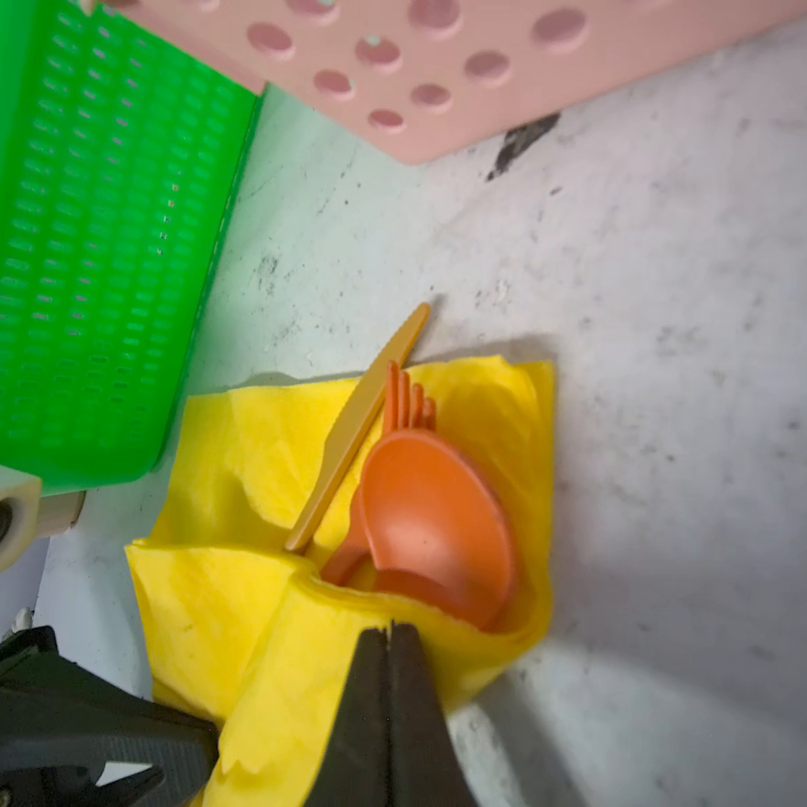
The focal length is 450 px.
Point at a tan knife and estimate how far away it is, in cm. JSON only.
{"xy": [358, 415], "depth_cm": 12.9}
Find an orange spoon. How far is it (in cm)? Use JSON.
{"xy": [429, 525], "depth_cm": 9.3}
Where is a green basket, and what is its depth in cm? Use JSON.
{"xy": [111, 136], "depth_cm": 18.5}
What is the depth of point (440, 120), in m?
0.106
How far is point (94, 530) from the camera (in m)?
0.360
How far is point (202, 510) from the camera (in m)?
0.190
